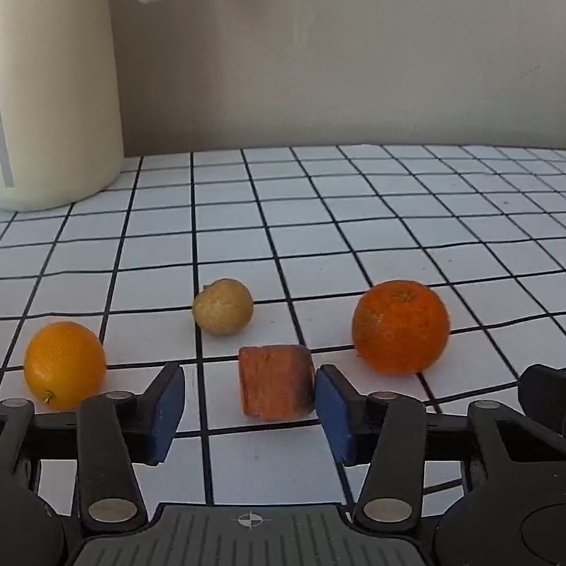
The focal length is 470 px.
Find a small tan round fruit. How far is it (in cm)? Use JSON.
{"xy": [223, 307], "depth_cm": 20.8}
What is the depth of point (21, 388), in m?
0.189
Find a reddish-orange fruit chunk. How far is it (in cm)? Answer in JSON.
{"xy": [274, 381], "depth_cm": 15.9}
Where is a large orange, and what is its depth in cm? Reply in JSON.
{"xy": [400, 326], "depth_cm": 18.1}
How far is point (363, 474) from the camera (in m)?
0.154
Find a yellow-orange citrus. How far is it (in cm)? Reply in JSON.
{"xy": [64, 363], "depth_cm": 16.8}
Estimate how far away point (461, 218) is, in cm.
32.4
